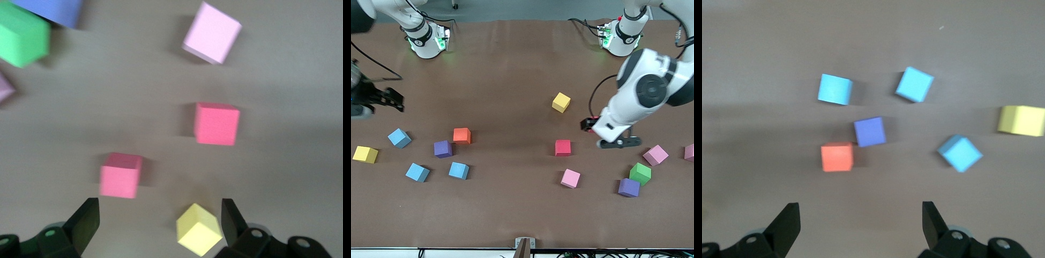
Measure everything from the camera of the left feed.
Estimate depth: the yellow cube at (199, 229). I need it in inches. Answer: about 15.6in
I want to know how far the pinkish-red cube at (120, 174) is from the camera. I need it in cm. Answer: about 36.2cm
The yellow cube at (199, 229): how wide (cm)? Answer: about 8.8cm
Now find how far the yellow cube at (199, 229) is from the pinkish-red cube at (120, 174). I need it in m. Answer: about 0.183m
